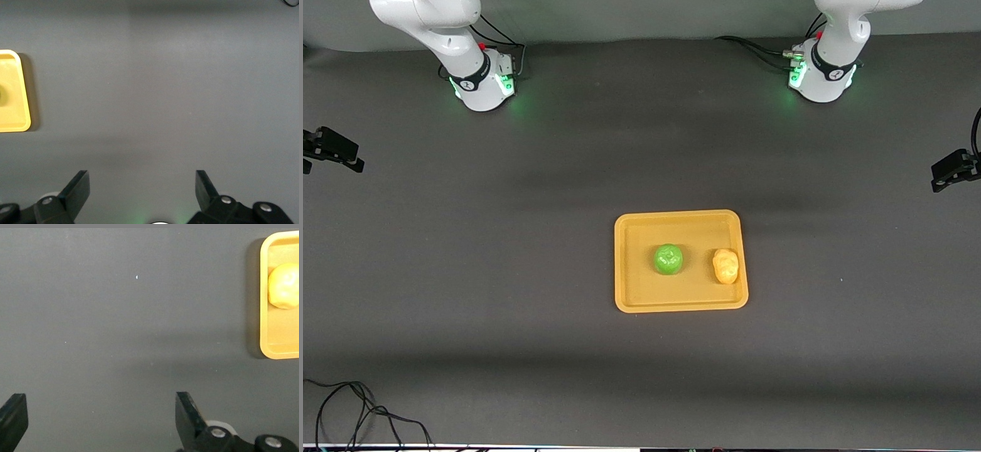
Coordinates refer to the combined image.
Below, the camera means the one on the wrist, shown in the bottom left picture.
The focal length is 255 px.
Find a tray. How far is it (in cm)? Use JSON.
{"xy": [292, 348], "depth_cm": 54.4}
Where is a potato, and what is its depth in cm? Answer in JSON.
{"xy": [286, 286], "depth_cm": 48.9}
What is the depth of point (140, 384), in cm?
58.4
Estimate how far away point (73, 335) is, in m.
0.57
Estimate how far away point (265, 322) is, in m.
0.53
